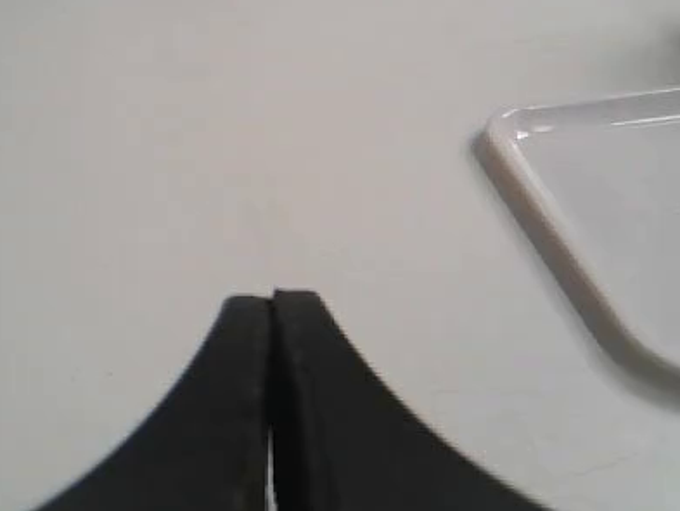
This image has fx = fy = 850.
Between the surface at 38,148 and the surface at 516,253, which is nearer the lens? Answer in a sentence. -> Between the surface at 38,148 and the surface at 516,253, the nearer to the camera turns out to be the surface at 516,253.
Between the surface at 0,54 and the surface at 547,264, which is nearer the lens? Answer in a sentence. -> Between the surface at 0,54 and the surface at 547,264, the nearer to the camera turns out to be the surface at 547,264.
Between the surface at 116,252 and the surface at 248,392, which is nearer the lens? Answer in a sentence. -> Between the surface at 116,252 and the surface at 248,392, the nearer to the camera turns out to be the surface at 248,392.
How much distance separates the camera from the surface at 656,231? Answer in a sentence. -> Along the camera's viewing axis, the surface at 656,231 is 15.3 inches out.
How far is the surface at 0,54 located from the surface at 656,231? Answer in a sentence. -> Measured in 3D, the distance from the surface at 0,54 to the surface at 656,231 is 15.3 inches.
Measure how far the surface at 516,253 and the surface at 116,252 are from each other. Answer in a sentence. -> The vector from the surface at 516,253 to the surface at 116,252 has a length of 7.1 inches.
